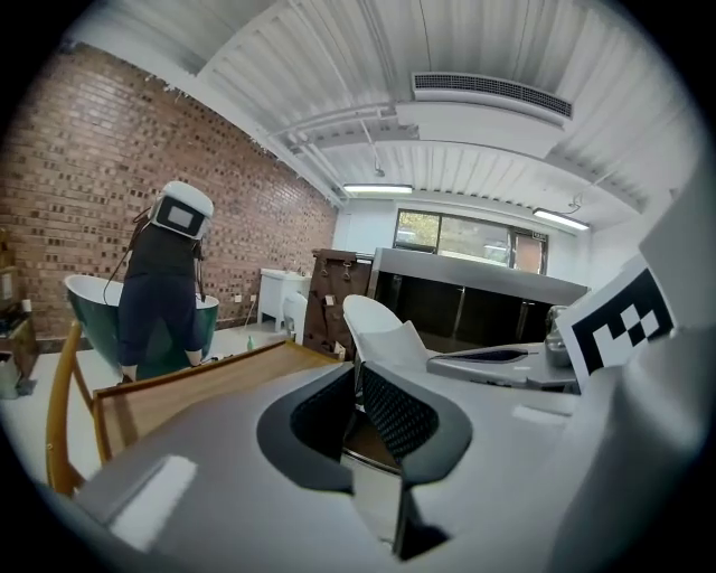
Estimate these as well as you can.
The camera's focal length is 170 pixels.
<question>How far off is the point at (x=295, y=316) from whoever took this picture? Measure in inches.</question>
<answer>73.2in</answer>
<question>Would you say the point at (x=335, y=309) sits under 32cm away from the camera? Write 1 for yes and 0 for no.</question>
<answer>0</answer>
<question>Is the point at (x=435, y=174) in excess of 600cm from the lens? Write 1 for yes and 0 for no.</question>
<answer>0</answer>
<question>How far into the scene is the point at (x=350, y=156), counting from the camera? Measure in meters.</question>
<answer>2.453m</answer>
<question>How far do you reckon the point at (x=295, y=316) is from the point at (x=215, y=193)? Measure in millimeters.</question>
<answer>1679mm</answer>
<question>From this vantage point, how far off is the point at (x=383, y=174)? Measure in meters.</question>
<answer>2.315m</answer>
